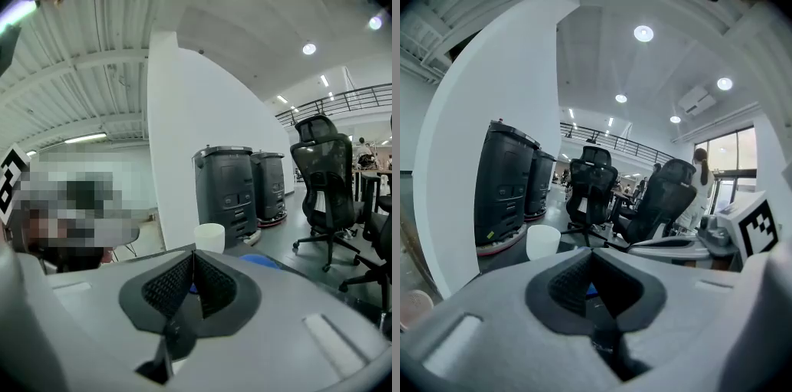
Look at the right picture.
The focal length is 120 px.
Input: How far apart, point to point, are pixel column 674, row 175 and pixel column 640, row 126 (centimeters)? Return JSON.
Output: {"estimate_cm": 588.5}
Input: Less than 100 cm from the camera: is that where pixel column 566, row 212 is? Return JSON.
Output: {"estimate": false}
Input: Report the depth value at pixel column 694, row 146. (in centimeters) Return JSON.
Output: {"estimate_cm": 485.6}
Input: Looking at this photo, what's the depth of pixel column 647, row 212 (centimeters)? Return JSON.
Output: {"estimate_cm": 88.4}
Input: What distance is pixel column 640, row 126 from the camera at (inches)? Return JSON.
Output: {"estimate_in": 206.0}
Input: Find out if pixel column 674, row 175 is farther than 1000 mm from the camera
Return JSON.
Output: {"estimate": false}
